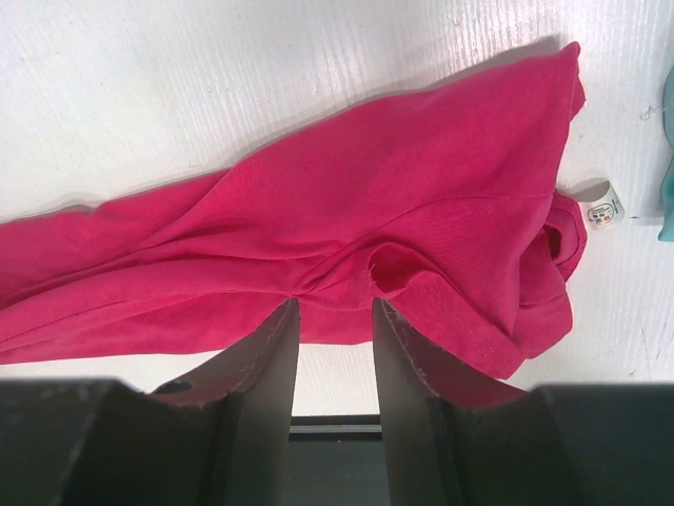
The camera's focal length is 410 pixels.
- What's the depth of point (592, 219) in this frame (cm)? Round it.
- 26 cm
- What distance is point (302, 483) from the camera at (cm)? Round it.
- 48 cm
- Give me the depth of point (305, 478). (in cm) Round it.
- 47 cm
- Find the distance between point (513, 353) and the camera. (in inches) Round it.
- 11 in
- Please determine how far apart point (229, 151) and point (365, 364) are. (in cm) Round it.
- 21 cm
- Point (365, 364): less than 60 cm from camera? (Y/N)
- Y
